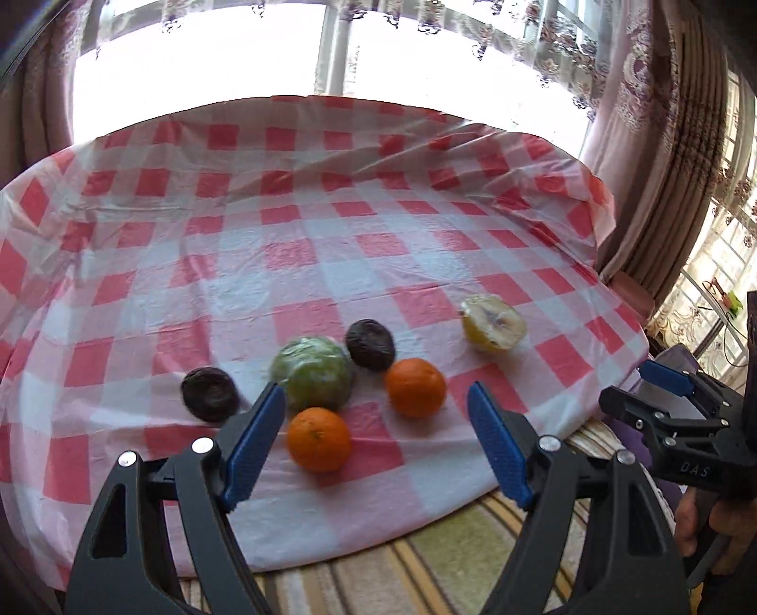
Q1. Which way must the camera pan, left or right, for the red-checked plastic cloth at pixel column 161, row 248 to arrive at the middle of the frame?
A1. left

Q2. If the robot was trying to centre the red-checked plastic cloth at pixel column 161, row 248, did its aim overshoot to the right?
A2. yes

